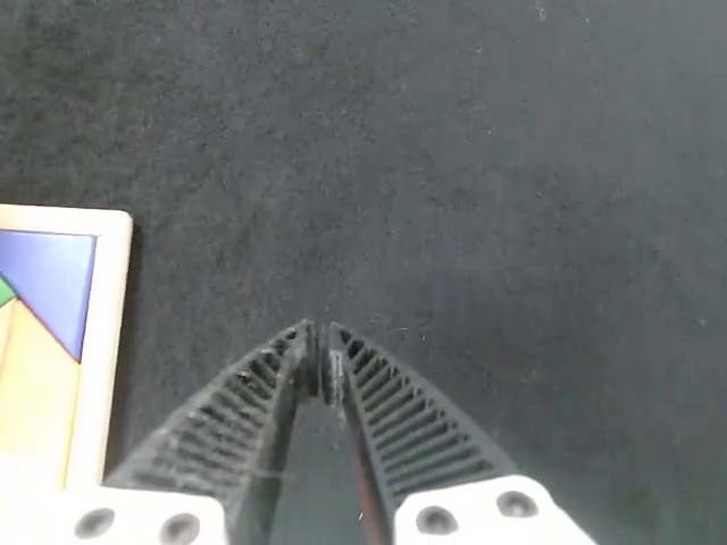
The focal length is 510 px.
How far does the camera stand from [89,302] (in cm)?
20.1

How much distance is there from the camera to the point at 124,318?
0.663 ft

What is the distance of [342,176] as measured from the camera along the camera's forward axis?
9.16 inches

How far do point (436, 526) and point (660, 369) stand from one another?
0.661 ft

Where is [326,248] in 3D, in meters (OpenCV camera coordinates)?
(-0.013, -0.007, 0.223)

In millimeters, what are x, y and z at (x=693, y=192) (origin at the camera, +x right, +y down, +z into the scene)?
(171, -37, 263)

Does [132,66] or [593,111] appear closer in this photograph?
[132,66]

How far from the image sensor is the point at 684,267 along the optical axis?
25.0 cm

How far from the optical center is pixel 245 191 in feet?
0.734

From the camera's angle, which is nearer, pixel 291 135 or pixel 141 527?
pixel 141 527

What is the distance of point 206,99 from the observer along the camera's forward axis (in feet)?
0.762

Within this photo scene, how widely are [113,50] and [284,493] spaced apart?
0.664 ft

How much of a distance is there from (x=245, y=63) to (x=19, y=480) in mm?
192

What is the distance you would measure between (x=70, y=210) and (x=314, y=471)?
142 mm

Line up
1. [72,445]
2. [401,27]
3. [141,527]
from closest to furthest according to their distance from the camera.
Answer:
[141,527] → [72,445] → [401,27]

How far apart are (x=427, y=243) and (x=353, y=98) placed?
7.8cm

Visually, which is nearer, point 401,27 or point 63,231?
point 63,231

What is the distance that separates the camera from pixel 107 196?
214 millimetres

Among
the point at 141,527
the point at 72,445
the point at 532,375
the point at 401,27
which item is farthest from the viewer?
the point at 401,27

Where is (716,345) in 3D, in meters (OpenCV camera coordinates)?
(0.168, 0.038, 0.241)

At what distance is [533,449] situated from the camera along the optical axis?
0.214 m

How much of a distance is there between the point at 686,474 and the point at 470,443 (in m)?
0.191

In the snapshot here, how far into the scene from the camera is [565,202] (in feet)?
0.814
